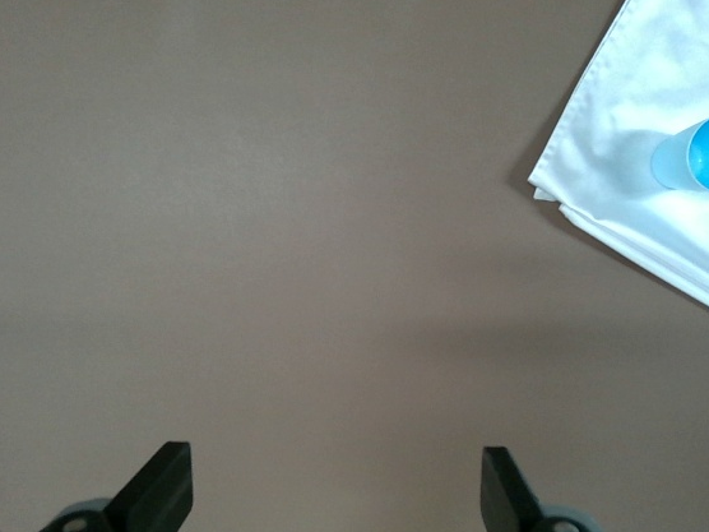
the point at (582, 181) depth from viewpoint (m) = 0.524
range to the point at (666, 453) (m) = 0.570
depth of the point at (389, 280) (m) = 0.570
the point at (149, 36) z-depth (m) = 0.559
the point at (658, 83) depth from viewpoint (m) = 0.528
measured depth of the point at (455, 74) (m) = 0.544
